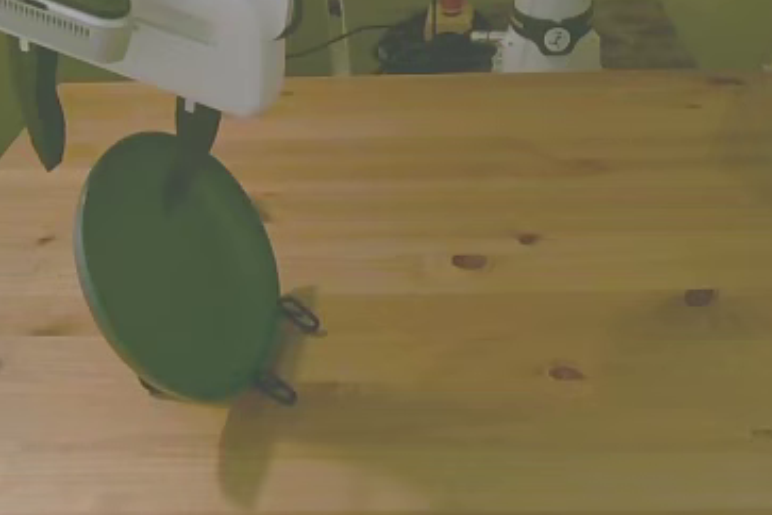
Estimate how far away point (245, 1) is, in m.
0.424
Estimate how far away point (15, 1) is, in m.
0.463
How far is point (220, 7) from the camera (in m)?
0.428
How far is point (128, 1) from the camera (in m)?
0.445
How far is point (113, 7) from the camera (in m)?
0.447
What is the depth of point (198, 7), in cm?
43.2
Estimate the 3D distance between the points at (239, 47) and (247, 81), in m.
0.020
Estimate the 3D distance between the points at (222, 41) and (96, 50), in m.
0.081
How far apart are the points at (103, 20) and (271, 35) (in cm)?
9.5
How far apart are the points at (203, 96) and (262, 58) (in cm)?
4.7
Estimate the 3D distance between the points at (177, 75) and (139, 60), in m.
0.024
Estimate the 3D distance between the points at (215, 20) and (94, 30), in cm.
7.8
